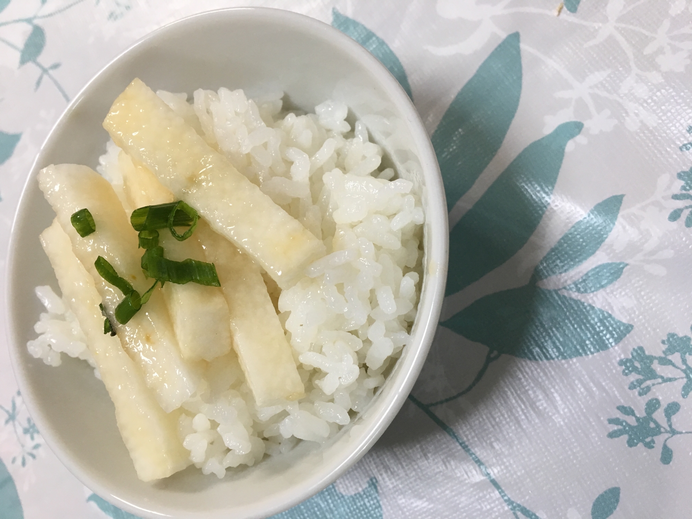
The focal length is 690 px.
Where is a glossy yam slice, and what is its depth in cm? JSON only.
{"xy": [117, 370], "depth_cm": 16.3}
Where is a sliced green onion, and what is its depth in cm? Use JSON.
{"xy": [182, 270], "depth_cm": 15.2}
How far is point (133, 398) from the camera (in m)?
0.16
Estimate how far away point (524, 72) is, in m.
0.19
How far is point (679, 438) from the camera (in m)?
0.17
